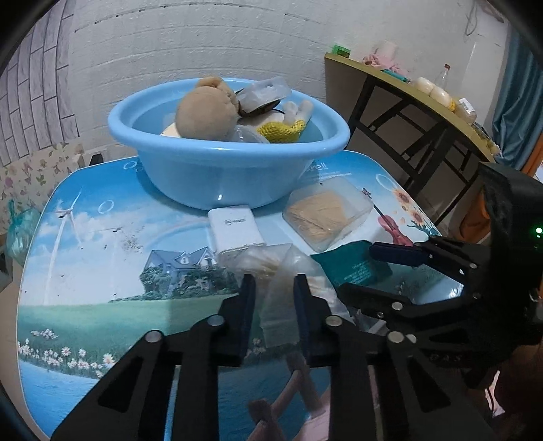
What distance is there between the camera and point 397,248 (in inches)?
6.51

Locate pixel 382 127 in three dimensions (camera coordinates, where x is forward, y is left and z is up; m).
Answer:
(0.719, -0.461, 0.422)

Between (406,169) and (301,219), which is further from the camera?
(406,169)

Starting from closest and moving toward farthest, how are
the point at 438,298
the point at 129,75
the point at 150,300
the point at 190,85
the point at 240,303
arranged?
the point at 240,303 < the point at 150,300 < the point at 438,298 < the point at 190,85 < the point at 129,75

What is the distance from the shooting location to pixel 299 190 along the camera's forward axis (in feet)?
0.721

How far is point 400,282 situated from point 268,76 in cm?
71.6

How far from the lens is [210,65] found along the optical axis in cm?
48.5

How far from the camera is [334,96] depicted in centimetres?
71.7

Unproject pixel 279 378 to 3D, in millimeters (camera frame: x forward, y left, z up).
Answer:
(115, -4, -103)

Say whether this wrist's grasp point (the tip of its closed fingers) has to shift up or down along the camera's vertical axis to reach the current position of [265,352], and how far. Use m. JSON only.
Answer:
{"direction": "down", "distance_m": 0.053}

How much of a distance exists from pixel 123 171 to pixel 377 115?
2.770 ft

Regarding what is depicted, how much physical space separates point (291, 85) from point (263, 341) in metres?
0.786

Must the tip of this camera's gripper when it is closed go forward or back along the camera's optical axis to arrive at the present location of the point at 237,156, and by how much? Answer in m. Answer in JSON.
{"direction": "back", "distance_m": 0.020}

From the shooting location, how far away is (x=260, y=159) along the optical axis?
0.116 m

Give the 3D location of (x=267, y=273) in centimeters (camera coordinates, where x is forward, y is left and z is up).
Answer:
(13.4, 0.4, -3.0)

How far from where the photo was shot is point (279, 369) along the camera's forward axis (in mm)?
120

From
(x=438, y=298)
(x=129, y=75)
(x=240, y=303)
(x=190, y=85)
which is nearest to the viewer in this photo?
(x=240, y=303)

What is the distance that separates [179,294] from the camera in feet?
0.463

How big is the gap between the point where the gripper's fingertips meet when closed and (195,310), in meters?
0.062

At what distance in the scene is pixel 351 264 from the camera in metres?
0.180

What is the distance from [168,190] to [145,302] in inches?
4.00

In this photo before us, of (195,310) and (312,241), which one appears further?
(312,241)

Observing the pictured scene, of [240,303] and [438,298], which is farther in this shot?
[438,298]

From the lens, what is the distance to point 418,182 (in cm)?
52.9

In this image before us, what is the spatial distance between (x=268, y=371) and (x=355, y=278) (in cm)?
10.8

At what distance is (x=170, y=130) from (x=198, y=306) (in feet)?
0.480

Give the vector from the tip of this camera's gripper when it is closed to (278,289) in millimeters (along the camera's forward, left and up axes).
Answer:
(-2, -4, -5)
